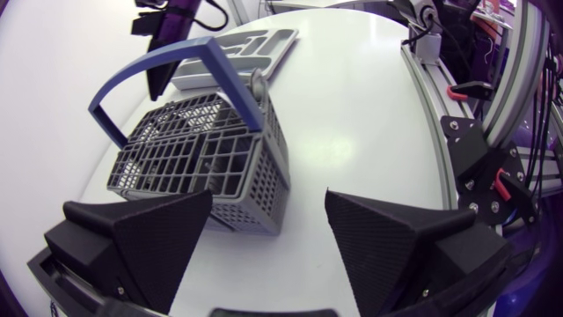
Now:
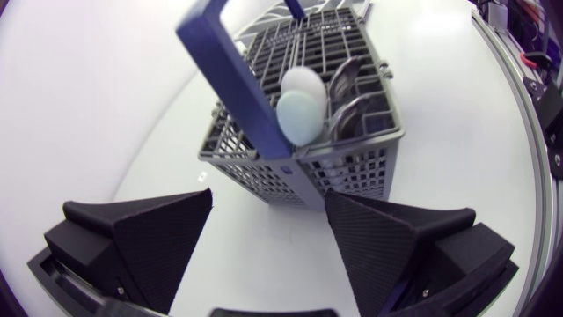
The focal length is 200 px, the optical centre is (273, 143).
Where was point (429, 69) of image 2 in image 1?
[330, 116]
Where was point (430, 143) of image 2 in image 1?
[308, 197]
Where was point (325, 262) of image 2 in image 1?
[212, 291]
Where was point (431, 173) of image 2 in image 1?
[303, 225]
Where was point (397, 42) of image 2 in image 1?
[306, 86]
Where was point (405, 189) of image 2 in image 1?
[276, 239]
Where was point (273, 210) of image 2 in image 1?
hidden
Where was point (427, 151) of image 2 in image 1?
[304, 205]
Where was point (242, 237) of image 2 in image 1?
hidden
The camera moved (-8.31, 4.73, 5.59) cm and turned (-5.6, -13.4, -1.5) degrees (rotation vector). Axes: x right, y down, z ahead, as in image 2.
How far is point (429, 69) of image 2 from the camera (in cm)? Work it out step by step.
Same point in image 1: (330, 116)
Lens distortion: too large to triangulate
Depth ≈ 23.2 cm
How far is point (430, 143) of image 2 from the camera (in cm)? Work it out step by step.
Same point in image 1: (308, 197)
Lens distortion: too large to triangulate
Depth ≈ 18.0 cm
